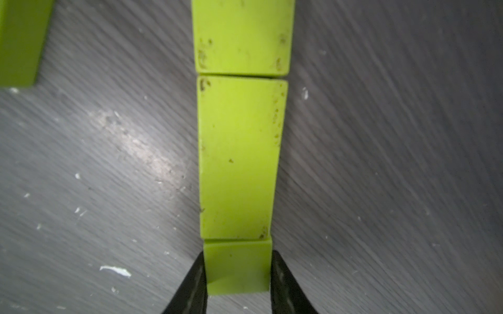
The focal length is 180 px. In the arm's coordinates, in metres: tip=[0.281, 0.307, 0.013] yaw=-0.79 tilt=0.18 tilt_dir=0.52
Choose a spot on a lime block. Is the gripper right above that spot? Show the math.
Lime block: at (236, 274)
Where the gripper would land: (244, 258)
Gap right in the picture ≈ -0.004 m
Gap up in the picture ≈ 0.006 m (measured in the arm's xy plane; from this camera angle, the point appears below the landing spot)
Picture right, in the arm's axes = (cos(yaw), sin(yaw)) = (cos(-0.79), sin(-0.79)) = (0.704, -0.710)
Picture up, in the arm's axes = (-sin(yaw), cos(yaw)) = (0.710, 0.704)
Move = gap right · picture right + gap up · picture up = -0.004 · (0.704, -0.710) + 0.006 · (0.710, 0.704) = (0.001, 0.007) m
New position = tip + move = (0.281, 0.307) + (0.001, 0.007) = (0.282, 0.314) m
Distance to move = √(0.001² + 0.007²) = 0.007 m
Lined up (within 0.02 m)? 0.007 < 0.02, so yes
